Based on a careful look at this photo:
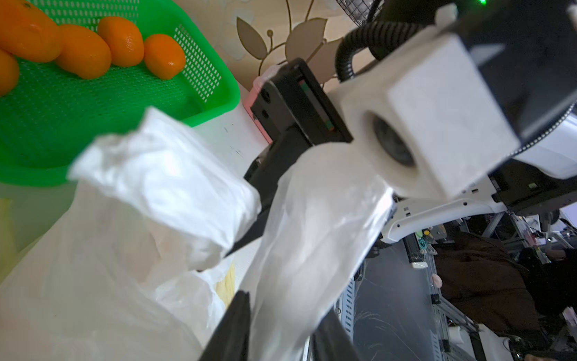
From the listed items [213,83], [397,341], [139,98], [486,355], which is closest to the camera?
[139,98]

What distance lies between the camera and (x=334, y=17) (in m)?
0.534

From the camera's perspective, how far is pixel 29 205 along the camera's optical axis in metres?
0.269

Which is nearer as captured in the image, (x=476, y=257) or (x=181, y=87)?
(x=181, y=87)

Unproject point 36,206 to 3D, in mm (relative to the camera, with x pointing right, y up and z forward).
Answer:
(-308, -29, 272)

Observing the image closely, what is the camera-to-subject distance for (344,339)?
7.0cm

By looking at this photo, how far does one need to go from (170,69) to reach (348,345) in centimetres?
50.4

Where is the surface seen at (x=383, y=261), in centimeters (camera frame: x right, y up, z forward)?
(27.9, -22.3, 70.0)

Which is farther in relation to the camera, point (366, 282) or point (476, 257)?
point (476, 257)

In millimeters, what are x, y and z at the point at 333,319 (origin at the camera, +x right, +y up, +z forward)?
(14, -42, 77)

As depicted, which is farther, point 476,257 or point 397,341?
point 476,257

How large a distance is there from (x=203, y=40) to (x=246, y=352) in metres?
0.509

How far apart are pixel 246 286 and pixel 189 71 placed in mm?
502

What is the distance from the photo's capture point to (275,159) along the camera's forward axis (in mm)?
125

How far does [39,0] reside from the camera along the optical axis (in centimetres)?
29.9

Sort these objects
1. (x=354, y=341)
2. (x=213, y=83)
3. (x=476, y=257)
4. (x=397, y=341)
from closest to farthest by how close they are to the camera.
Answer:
(x=213, y=83) → (x=354, y=341) → (x=397, y=341) → (x=476, y=257)

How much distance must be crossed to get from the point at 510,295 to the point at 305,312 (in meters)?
1.451

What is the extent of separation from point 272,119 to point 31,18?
370 millimetres

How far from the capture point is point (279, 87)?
0.392 feet

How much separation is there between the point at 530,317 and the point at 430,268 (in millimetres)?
535

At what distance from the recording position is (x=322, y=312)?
8.1 centimetres

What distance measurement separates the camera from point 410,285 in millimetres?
738

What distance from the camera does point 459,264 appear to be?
1.183 m
